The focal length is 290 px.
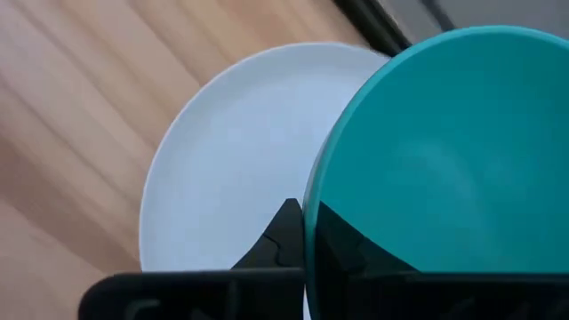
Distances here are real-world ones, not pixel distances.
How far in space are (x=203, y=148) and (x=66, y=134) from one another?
0.093m

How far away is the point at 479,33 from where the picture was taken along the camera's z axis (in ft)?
0.343

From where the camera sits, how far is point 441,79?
12.2cm

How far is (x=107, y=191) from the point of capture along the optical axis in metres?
0.200

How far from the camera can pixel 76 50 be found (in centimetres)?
20.2

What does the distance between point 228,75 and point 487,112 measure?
0.153 metres

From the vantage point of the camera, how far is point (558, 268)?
0.135 meters

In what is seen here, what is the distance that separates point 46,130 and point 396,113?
220 mm

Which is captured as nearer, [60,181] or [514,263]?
[514,263]

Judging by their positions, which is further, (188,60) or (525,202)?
(188,60)

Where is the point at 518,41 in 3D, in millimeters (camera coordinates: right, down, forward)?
(90, -46, 109)

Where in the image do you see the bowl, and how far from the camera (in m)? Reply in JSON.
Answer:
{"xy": [444, 152], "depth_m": 0.145}

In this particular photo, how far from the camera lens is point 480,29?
0.104 m

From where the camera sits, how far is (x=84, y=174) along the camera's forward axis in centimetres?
19.7

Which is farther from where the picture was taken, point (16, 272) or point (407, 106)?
point (16, 272)

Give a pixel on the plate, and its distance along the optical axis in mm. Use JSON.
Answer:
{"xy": [222, 160], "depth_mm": 212}

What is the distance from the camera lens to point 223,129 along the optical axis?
211 millimetres

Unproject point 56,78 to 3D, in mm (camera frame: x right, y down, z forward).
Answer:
(-156, -57, 198)
